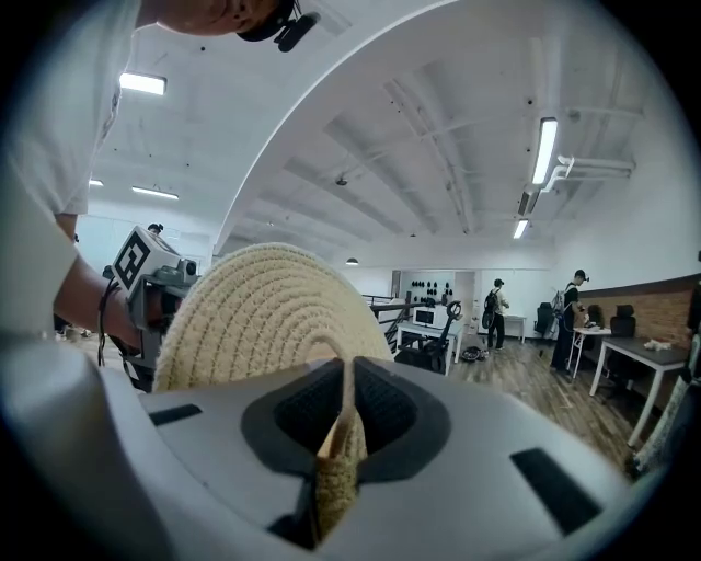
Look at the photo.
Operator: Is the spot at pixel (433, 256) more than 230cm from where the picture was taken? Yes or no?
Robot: Yes
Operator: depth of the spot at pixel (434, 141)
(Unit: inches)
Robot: The camera is 70.7in from the spot at pixel (434, 141).
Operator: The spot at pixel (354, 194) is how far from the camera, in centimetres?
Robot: About 410.3cm from the camera.
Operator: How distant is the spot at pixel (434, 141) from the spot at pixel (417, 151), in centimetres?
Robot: Somewhere around 55.9cm.
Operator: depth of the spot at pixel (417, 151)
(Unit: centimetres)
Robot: It's about 230.5cm away.
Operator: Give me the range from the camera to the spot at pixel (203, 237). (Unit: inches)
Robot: 154.2in or so.
